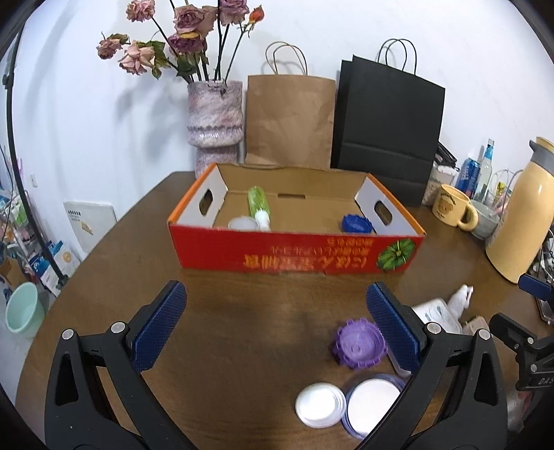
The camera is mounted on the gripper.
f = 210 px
Question: does the point at (395, 108) sit further than 16 cm away from the lens
Write 1 for yes and 0 for no.
Answer: 1

Question: Can you tell how far the point at (335, 375) is from the camera? Report lengths in centimeters. Roughly is fine.
Answer: 15

Question: Quick one: depth of the point at (213, 266)? Report lengths in centimeters. Roughly is fine.
Answer: 25

Question: How far apart are the point at (299, 395) and the point at (395, 108) in real space, point to point? Report lengths in centimeters. Roughly is fine.
Answer: 50

Question: Find the distance between the point at (219, 64) and the camera. Report lengths in centimeters. Roughly is fine.
Answer: 32

Question: What distance separates the point at (375, 333) from the camera? Report lengths in centimeters. Roughly is fine.
Answer: 17

Question: So is the point at (393, 179) further from the camera than 70 cm, would you say? Write 1 for yes and 0 for no.
Answer: 0

Question: How far into the scene is the point at (299, 395), counting from the camera? Report lengths in centimeters. Roughly is fine.
Answer: 13

